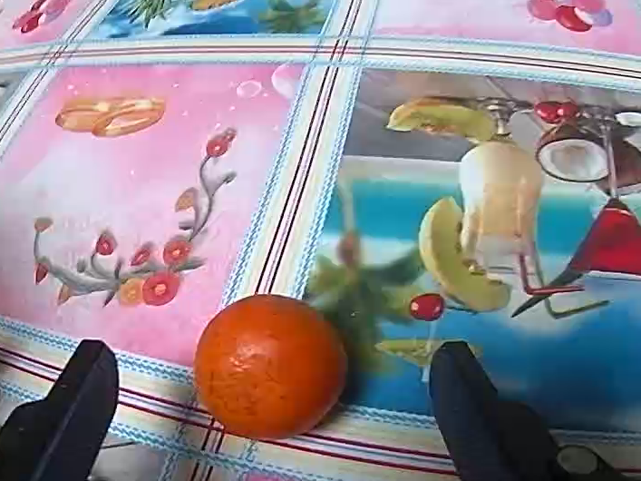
Could you tell me whether the brighter orange at (267, 359) would fit into a gap 0.06 m wide? (yes/no)

yes

The brighter orange at (267, 359) — depth, in m?

0.111 m

